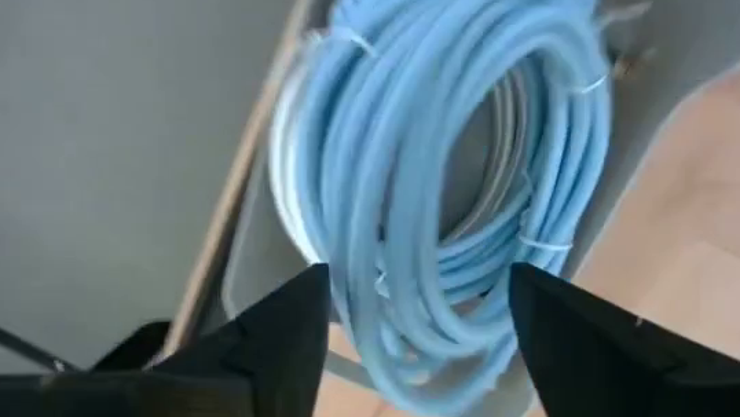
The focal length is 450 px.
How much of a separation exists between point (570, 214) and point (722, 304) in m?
0.139

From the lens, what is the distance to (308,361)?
8.6cm

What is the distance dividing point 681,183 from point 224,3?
0.801 ft

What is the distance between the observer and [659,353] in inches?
2.49

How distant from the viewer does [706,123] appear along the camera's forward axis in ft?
0.665

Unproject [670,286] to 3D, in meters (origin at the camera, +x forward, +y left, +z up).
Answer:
(0.234, -0.160, -0.042)

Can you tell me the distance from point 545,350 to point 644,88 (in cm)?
16.3

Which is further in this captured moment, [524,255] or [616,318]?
[524,255]

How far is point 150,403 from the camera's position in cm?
3.8

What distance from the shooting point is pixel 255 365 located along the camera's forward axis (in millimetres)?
62

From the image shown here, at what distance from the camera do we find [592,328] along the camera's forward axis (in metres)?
0.072

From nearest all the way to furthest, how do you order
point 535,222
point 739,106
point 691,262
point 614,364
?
point 614,364
point 535,222
point 739,106
point 691,262

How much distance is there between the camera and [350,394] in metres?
0.288

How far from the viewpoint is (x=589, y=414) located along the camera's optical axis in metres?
0.074

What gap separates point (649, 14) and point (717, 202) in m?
0.099

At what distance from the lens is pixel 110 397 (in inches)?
1.43

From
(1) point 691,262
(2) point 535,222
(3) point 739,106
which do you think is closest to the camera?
(2) point 535,222

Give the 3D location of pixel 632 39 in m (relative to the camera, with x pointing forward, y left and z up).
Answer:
(0.193, -0.116, 0.075)

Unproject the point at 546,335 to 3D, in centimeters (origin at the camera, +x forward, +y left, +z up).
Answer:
(8.7, -3.5, -2.5)

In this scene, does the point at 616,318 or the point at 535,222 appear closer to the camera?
the point at 616,318

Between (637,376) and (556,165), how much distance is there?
4.55 inches

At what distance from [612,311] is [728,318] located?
0.724 ft
